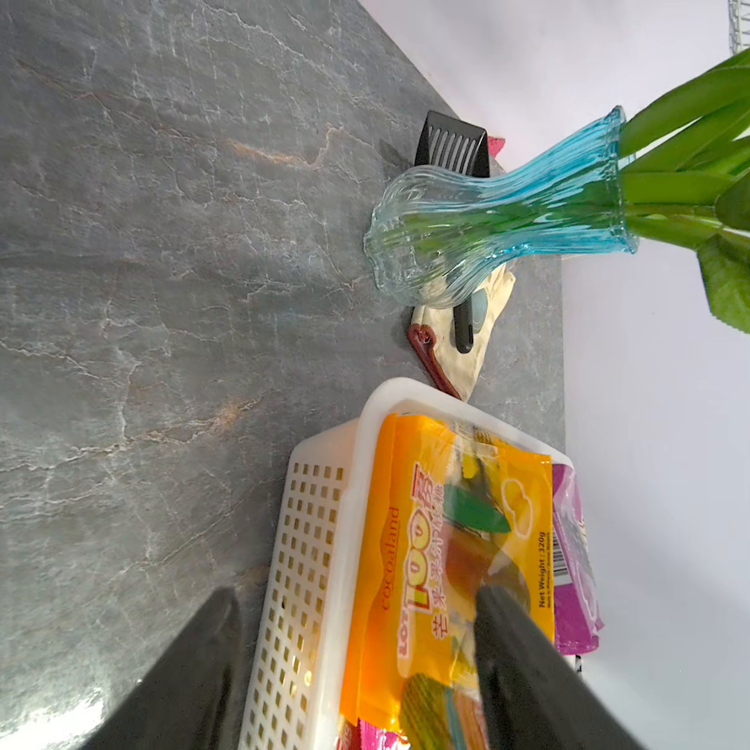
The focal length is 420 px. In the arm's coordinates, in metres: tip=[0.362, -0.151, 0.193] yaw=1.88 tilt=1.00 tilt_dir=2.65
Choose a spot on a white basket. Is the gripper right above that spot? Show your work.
White basket: pixel (292, 707)
Spot straight below the gripper: (93, 517)
Gap right in the image ≈ 0.075 m
Gap up in the image ≈ -0.087 m
Image right, in the arm's axes = (cos(yaw), sin(yaw)) = (cos(1.88), sin(1.88)) = (-0.304, 0.953)
Image up, in the arm's axes = (-sin(yaw), cos(yaw)) = (-0.953, -0.304)
Move = gap right · image right + gap up · image up = 0.075 · (-0.304, 0.953) + (-0.087) · (-0.953, -0.304) = (0.060, 0.098) m
New position = tip + move = (0.362, -0.151) + (0.060, 0.098) = (0.422, -0.053) m
Distance to move = √(0.060² + 0.098²) = 0.115 m
Lined up (within 0.02 m)? 0.115 ≥ 0.02, so no
